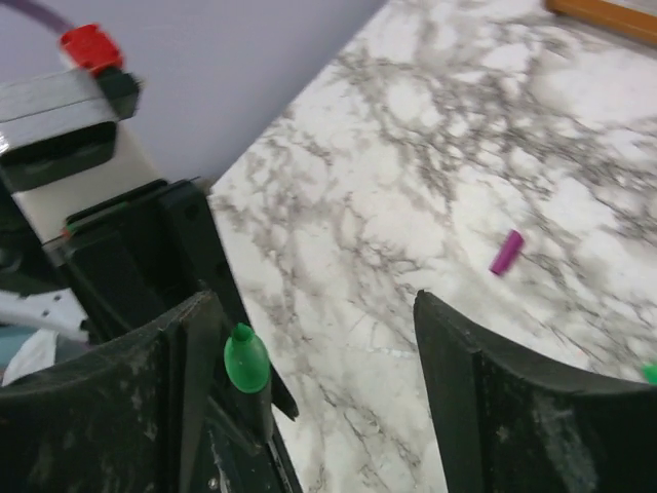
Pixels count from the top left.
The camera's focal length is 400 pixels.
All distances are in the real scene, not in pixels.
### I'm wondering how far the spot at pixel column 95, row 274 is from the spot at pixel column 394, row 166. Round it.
About 38 cm

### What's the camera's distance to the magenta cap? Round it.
About 35 cm

